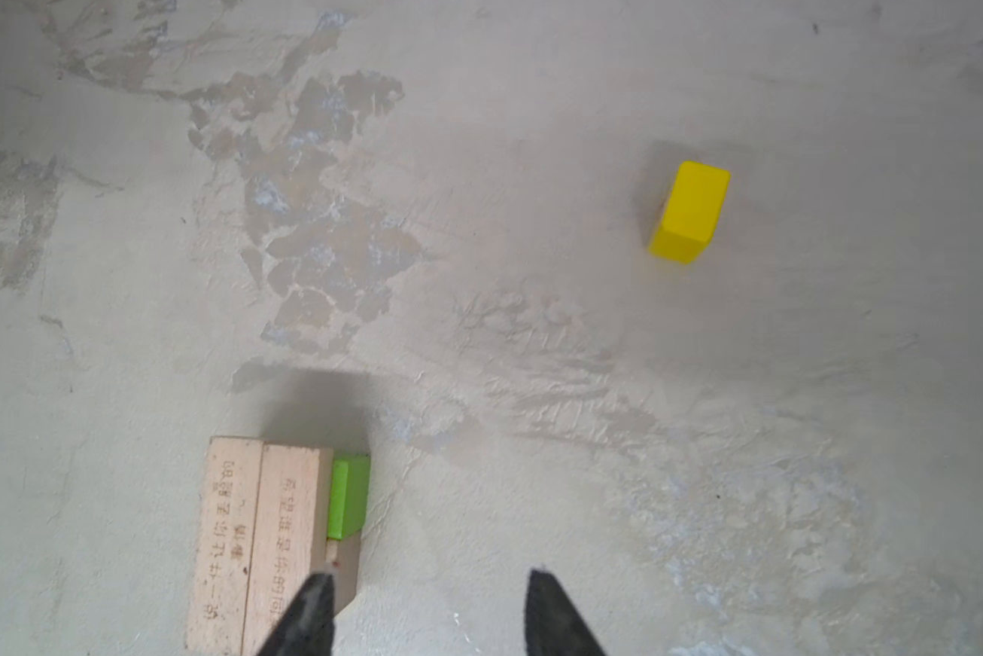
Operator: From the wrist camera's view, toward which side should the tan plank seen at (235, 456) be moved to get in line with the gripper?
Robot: right
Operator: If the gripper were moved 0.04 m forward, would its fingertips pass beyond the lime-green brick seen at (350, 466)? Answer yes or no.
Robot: no
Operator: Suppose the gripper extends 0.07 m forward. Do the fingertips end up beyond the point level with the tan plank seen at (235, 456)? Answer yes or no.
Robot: no
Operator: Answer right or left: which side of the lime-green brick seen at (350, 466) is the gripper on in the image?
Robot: right
